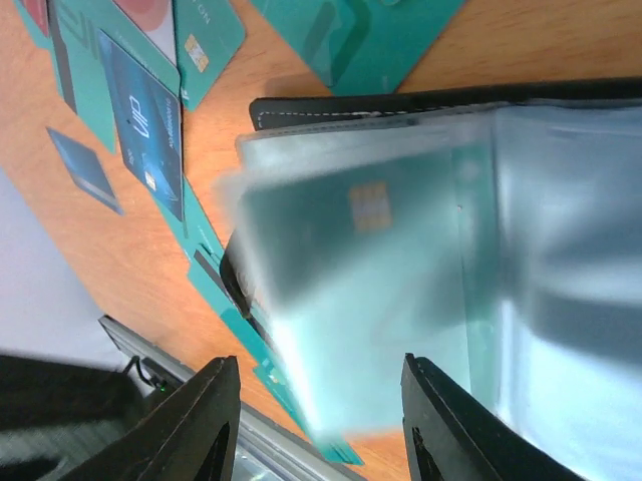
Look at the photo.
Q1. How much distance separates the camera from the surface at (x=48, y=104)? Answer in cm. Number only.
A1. 27.0

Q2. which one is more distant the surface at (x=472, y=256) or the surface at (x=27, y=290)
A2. surface at (x=27, y=290)

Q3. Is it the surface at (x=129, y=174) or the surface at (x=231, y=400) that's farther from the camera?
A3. surface at (x=129, y=174)

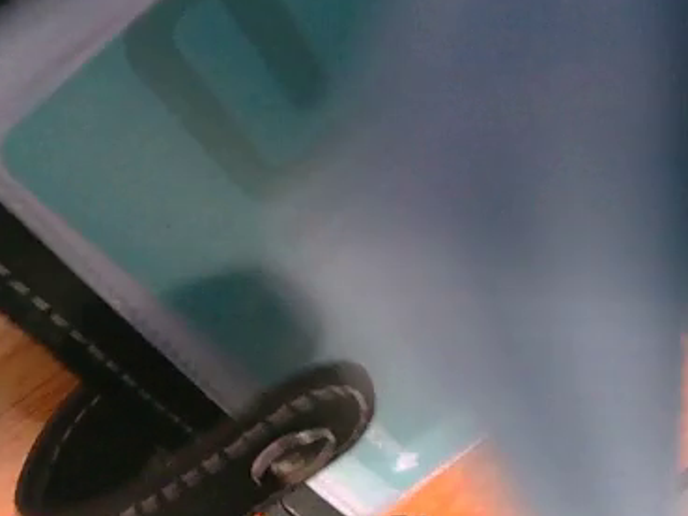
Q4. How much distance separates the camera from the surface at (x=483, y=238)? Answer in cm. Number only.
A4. 10.8

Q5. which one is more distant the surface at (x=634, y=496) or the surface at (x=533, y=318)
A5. surface at (x=634, y=496)

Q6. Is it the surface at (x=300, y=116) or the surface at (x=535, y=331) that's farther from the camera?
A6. surface at (x=535, y=331)

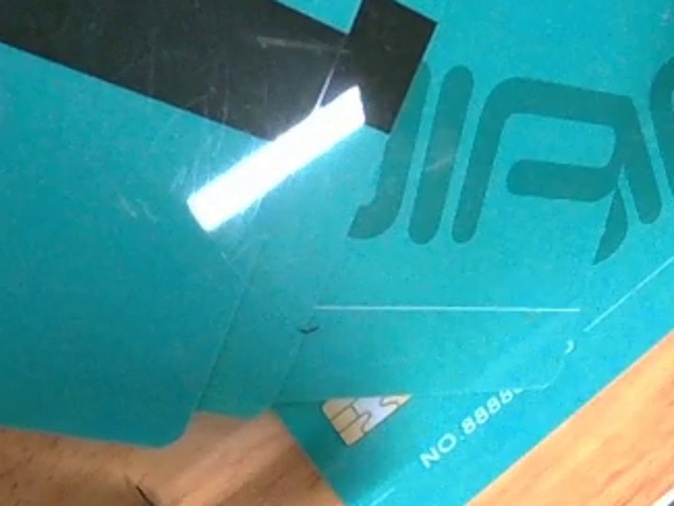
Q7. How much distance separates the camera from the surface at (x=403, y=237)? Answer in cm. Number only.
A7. 9.5

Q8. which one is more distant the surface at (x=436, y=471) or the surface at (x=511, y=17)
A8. surface at (x=436, y=471)

